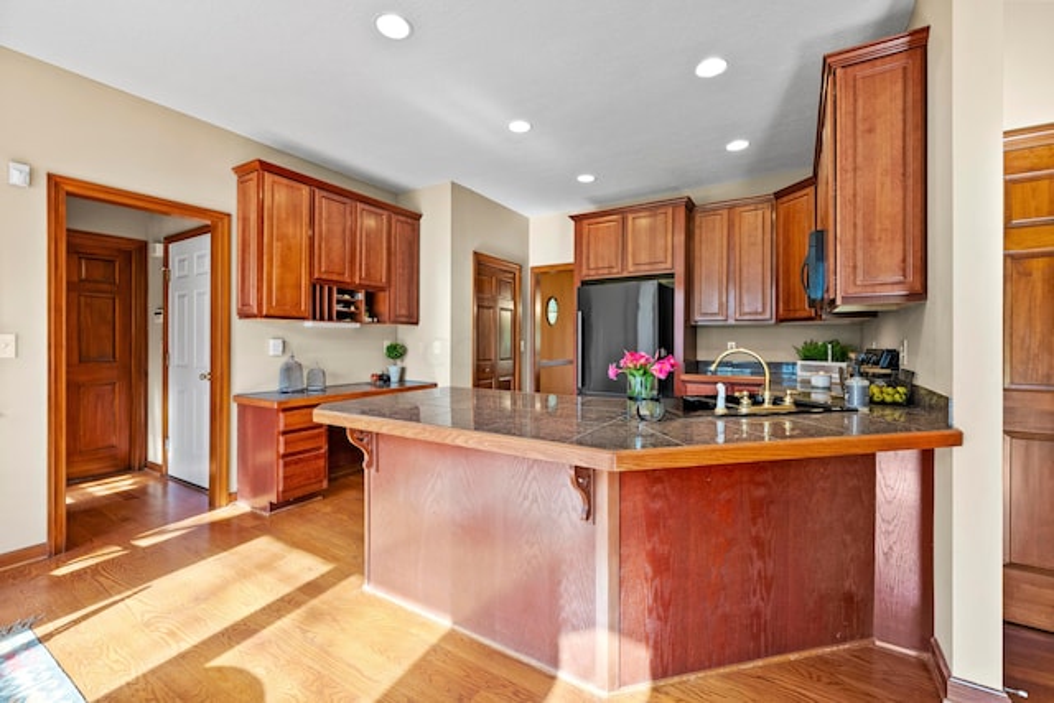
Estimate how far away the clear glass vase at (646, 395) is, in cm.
199.3
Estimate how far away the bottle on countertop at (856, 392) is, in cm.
193.5
